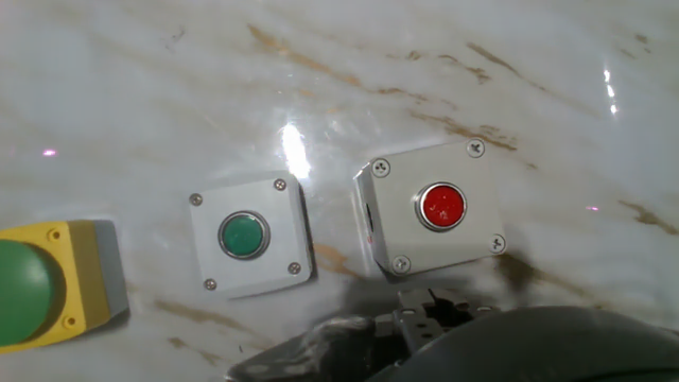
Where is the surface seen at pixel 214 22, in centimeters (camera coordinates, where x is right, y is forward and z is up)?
(-10.2, 37.4, 13.3)

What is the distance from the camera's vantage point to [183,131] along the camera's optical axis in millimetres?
369

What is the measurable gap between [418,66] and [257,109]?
132mm

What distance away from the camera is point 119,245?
363 mm

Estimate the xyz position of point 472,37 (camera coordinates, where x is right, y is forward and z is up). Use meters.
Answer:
(0.100, 0.384, 0.125)

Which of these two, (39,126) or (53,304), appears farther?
(39,126)

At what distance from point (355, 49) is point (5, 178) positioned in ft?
0.927

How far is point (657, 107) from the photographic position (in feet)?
1.283

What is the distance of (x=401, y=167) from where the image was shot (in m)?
0.292

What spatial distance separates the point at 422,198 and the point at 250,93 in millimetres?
171

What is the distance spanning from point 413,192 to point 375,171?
26 millimetres

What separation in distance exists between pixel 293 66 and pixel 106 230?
0.606 ft

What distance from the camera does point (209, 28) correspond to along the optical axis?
373mm

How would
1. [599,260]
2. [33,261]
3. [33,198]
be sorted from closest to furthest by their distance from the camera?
[33,261] < [33,198] < [599,260]

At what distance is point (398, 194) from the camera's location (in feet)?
0.953

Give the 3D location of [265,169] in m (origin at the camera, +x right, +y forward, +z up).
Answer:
(-0.063, 0.372, 0.019)

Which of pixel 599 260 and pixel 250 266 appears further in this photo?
pixel 599 260

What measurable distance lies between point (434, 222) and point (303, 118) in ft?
0.487

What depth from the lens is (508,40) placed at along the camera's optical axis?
1.265ft

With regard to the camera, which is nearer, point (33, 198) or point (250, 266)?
point (250, 266)

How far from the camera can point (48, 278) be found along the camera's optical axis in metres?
0.278

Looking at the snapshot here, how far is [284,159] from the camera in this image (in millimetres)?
373

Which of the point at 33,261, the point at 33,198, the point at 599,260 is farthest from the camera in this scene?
the point at 599,260
